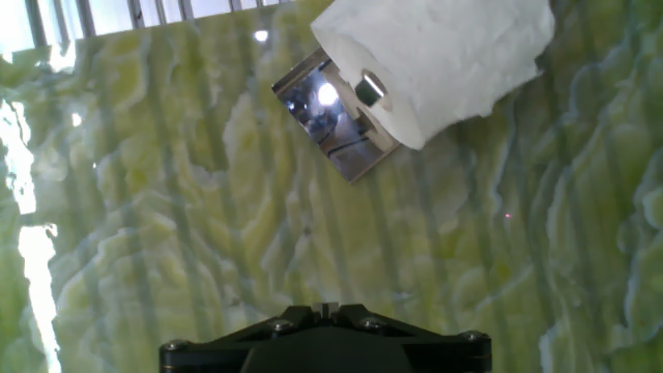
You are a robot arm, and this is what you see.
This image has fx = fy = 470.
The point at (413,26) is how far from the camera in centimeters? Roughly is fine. 27 cm
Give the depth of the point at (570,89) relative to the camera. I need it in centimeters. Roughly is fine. 39 cm
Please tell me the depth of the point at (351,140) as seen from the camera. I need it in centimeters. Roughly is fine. 38 cm
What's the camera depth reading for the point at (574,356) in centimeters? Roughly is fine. 39 cm
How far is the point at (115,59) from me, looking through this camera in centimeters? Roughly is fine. 38 cm
